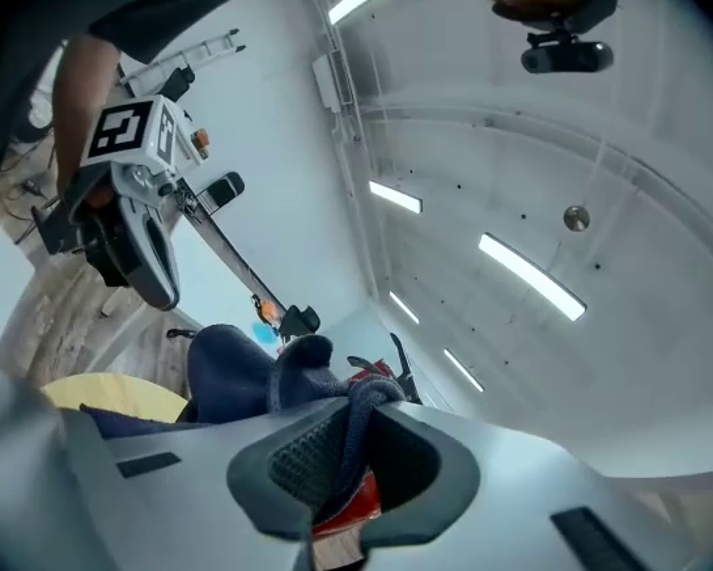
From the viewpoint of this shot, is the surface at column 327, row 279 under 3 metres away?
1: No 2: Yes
1
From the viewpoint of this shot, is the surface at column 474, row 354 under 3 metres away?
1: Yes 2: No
2
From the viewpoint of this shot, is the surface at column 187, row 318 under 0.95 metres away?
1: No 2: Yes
2
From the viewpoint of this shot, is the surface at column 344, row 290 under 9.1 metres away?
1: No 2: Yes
2
